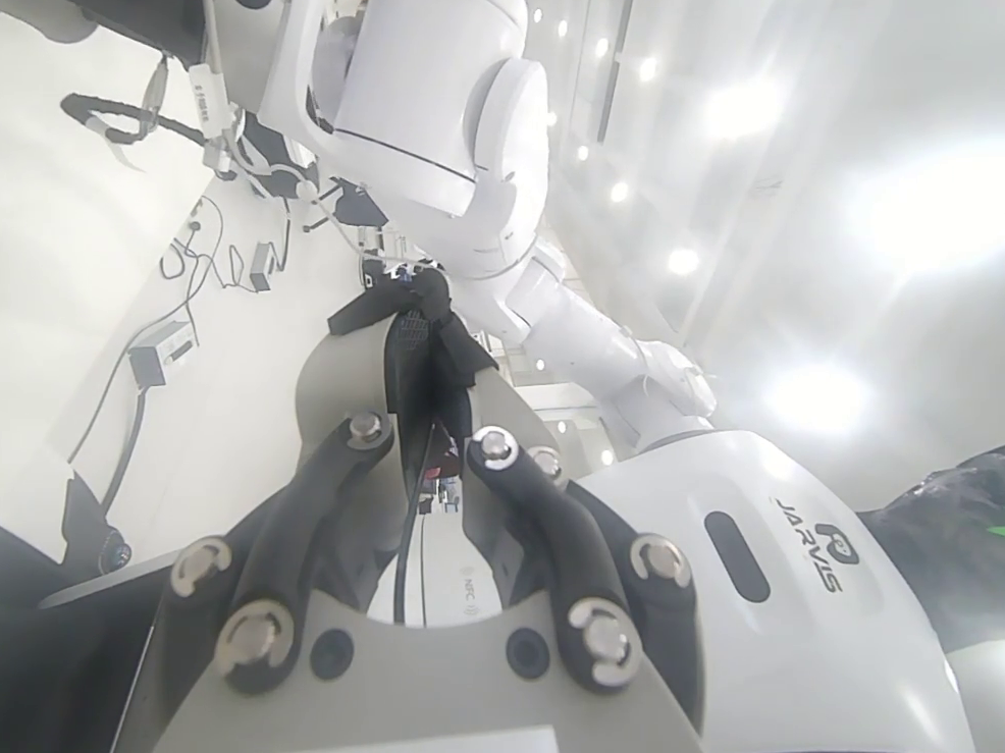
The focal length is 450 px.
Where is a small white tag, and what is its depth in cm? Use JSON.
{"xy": [210, 92], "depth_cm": 16.2}
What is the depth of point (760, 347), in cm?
384.5
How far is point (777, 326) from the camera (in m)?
3.688
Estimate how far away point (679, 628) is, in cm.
6.7
